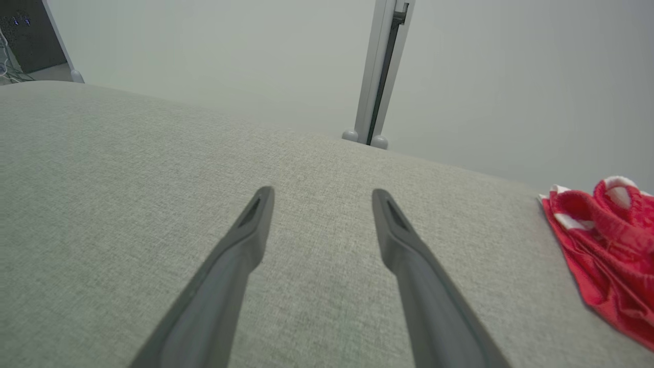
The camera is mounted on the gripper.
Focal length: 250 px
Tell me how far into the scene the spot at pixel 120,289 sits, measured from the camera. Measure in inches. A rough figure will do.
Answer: Approximately 5 in.
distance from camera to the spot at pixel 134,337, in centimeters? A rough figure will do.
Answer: Approximately 11 cm.
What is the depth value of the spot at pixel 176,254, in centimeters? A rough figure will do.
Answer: Approximately 15 cm.
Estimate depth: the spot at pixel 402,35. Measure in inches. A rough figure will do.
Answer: Approximately 18 in.
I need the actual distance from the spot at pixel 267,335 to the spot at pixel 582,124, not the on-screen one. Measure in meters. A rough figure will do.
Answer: Approximately 0.61 m.
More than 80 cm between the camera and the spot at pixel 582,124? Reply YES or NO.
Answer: NO.
